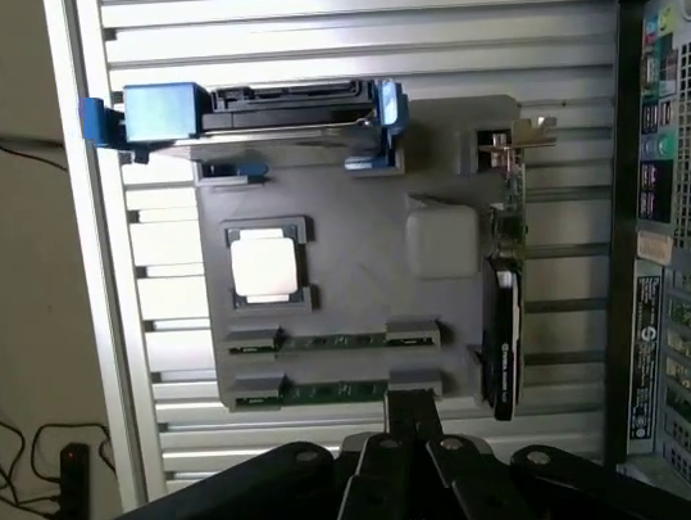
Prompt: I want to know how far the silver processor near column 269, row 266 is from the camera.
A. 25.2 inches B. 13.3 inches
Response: B.

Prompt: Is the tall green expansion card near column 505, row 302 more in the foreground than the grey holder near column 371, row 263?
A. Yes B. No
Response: A.

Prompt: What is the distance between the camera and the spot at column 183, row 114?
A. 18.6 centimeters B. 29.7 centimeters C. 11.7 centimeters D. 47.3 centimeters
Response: A.

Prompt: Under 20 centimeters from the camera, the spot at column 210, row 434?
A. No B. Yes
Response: A.

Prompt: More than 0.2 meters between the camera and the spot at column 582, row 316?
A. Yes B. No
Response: A.

